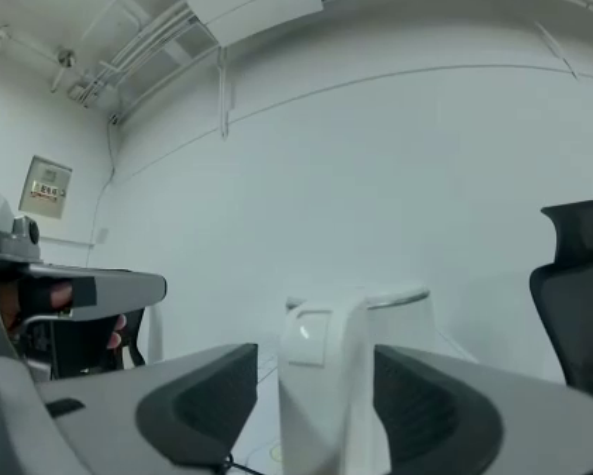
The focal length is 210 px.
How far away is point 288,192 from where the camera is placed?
3.441ft

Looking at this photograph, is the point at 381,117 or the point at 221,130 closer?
the point at 381,117

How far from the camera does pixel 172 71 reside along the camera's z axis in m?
1.57

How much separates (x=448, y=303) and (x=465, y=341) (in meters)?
0.19

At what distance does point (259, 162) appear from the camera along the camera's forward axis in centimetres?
113.6

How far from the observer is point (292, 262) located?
99.8 centimetres

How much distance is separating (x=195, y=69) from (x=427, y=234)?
223.6 cm

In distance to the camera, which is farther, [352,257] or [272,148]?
[272,148]

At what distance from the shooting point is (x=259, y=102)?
3.953ft

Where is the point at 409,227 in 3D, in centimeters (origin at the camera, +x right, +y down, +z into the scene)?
(47.8, -4.4, 81.8)

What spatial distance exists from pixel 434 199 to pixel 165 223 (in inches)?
64.37

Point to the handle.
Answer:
[333,448]

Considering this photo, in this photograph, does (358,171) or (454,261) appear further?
(358,171)

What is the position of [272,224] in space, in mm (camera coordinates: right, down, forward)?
(-122, -64, 1059)

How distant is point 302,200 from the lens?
1.02 meters

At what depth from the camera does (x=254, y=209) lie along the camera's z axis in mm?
1110

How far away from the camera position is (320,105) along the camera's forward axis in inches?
41.05

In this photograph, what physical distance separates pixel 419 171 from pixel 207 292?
127.5 centimetres
